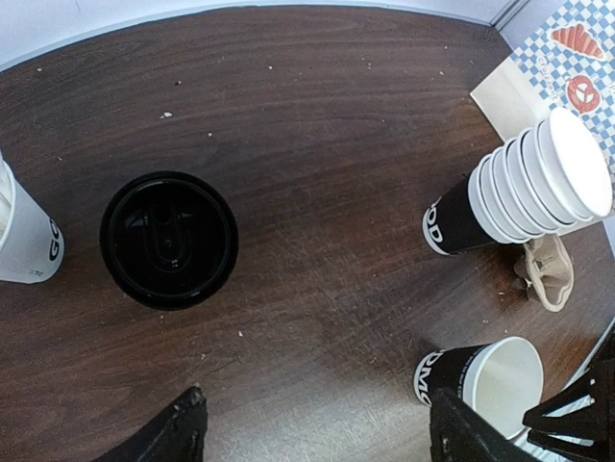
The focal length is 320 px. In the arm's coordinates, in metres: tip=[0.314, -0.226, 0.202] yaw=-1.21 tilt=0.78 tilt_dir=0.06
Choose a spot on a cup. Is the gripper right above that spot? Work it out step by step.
Cup: at (496, 377)
Spot straight below the gripper: (259, 364)
Gap right in the picture ≈ 0.204 m
Gap up in the picture ≈ -0.021 m
Picture right, in the arm's axes = (cos(yaw), sin(yaw)) = (cos(-1.21), sin(-1.21)) = (0.353, -0.936)
Picture up, in the arm's axes = (-sin(yaw), cos(yaw)) = (0.936, 0.353)
Move = gap right × picture right + gap up × picture up = 0.204 × (0.353, -0.936) + (-0.021) × (0.936, 0.353) = (0.052, -0.198) m
Target = tip + move = (0.314, -0.226) + (0.052, -0.198) = (0.366, -0.424) m
Distance to move = √(0.052² + (-0.198)²) = 0.205 m
Lined up (within 0.02 m)? 0.205 ≥ 0.02, so no
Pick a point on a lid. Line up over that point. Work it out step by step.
Lid: at (169, 238)
Spot straight below the gripper: (259, 364)
Gap right in the picture ≈ -0.072 m
Gap up in the picture ≈ 0.084 m
Picture right, in the arm's axes = (cos(yaw), sin(yaw)) = (cos(-1.21), sin(-1.21)) = (0.353, -0.936)
Picture up, in the arm's axes = (-sin(yaw), cos(yaw)) = (0.936, 0.353)
Move = gap right × picture right + gap up × picture up = -0.072 × (0.353, -0.936) + 0.084 × (0.936, 0.353) = (0.053, 0.097) m
Target = tip + move = (0.314, -0.226) + (0.053, 0.097) = (0.367, -0.129) m
Distance to move = √(0.053² + 0.097²) = 0.111 m
Already lined up (within 0.02 m)? 0.111 ≥ 0.02, so no
